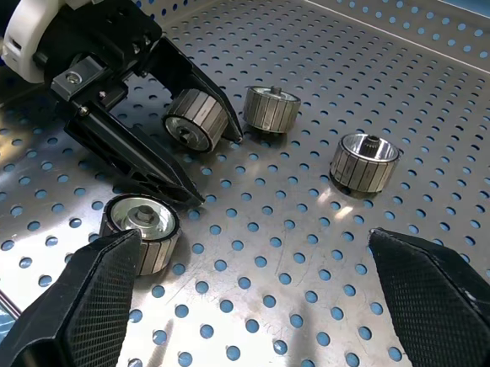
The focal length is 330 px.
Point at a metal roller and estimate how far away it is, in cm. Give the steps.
Position in the image: (365, 160)
Opposite edges: (336, 151), (391, 173)
Size in the image = sqrt((391 - 336)^2 + (173 - 151)^2) = 59 px
True size ≈ 3.6 cm
Depth = focal length * true size / size in the image = 330 * 3.6 / 59 = 20.1 cm
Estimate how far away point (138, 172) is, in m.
0.173
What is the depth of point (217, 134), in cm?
20.1
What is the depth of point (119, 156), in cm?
16.7
